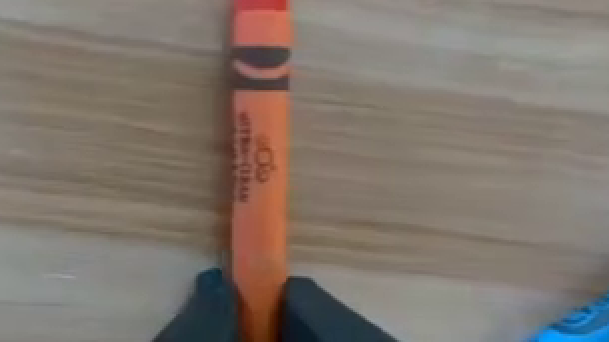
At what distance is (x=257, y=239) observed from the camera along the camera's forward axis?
3.95 inches

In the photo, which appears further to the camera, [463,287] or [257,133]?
[463,287]

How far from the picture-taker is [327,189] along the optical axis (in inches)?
4.33

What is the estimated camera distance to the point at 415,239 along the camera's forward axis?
11.6 cm

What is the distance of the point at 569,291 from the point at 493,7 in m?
0.054

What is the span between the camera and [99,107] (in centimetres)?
9.7

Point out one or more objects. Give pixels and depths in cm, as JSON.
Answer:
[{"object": "orange-red crayon", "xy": [259, 135], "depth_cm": 10.0}]

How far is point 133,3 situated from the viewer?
0.096 meters

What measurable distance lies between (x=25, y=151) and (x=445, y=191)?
7.0cm

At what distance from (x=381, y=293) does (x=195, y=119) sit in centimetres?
4.5

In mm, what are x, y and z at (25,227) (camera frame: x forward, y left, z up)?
(96, 44, -9)

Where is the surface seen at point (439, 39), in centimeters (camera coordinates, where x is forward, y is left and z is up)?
(11.2, -2.1, 2.1)

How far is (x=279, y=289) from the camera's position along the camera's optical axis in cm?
10.2

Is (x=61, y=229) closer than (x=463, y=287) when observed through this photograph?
Yes

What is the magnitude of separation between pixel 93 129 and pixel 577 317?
0.091 meters

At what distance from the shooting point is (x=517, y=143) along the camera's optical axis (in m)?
0.119

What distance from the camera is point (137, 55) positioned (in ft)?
0.319
